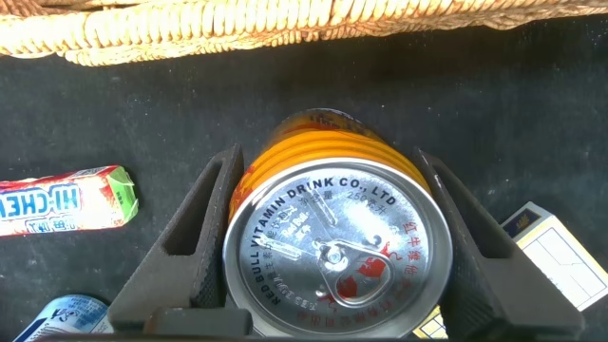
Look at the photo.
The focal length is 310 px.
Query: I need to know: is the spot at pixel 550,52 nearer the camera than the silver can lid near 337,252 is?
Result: no
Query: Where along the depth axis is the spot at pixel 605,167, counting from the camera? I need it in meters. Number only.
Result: 0.156
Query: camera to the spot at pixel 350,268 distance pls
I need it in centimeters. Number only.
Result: 8.9
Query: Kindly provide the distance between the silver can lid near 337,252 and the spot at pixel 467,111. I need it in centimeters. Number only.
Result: 10.7
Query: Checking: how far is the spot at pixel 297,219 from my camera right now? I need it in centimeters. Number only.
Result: 8.6
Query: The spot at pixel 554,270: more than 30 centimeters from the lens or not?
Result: no
